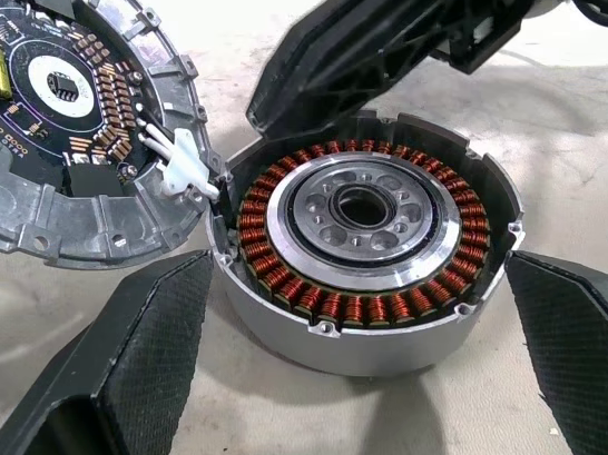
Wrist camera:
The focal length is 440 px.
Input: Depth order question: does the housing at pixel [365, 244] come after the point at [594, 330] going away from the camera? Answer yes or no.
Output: Yes.
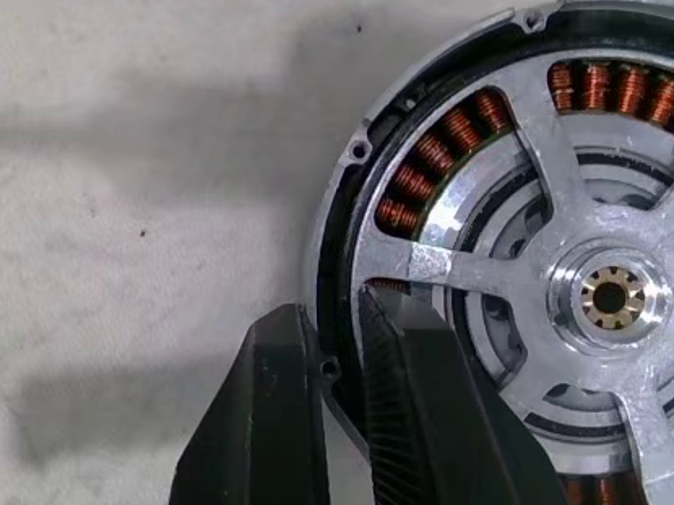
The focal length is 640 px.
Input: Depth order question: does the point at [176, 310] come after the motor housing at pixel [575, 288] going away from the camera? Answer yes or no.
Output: Yes.
